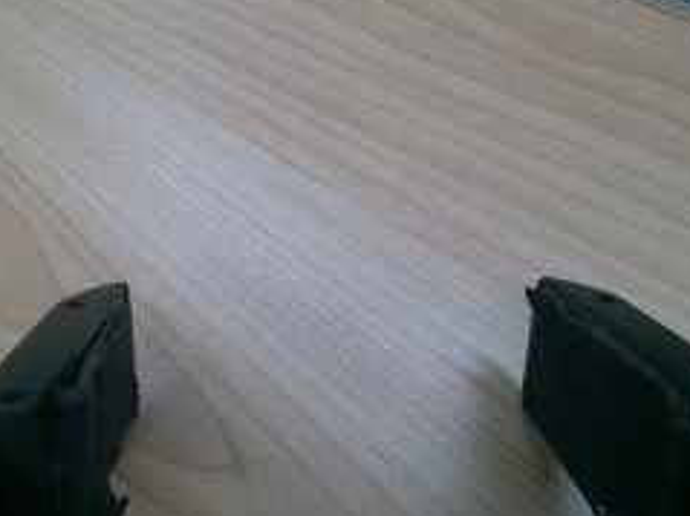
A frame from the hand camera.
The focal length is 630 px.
**Question:** pixel x=625, y=82 vs pixel x=166, y=393, which is further away
**Answer:** pixel x=625, y=82

**Question:** So how far away from us is pixel x=50, y=387 in this picture?
**Answer:** roughly 0.062 metres

**Question:** How far is pixel x=290, y=500 from where the picture was taken?
**Answer:** roughly 0.098 metres

